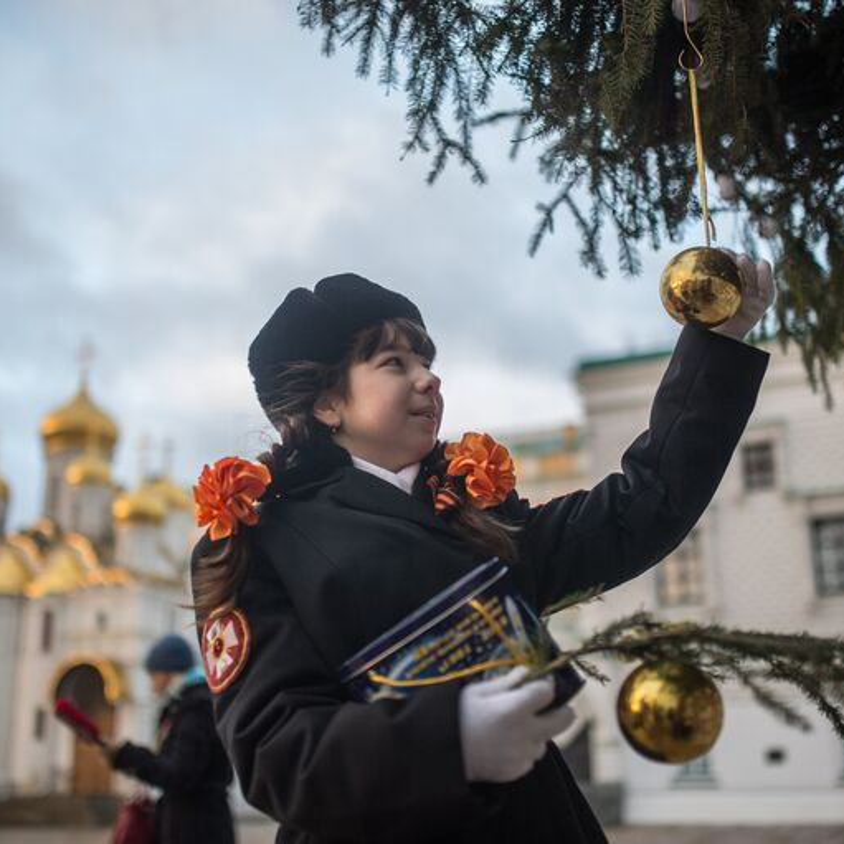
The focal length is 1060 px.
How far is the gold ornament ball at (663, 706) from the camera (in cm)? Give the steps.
Edges: (615, 712), (724, 712)
True size ~ 15.9 cm
Apparent size = 724 - 615 = 109 px
Distance from the camera = focal length * true size / apparent size = 1060 * 15.9 / 109 = 154.6 cm
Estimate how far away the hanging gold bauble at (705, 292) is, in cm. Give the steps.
Edges: (659, 287), (742, 287)
True size ~ 15.8 cm
Apparent size = 742 - 659 = 83 px
Distance from the camera = focal length * true size / apparent size = 1060 * 15.8 / 83 = 201.8 cm
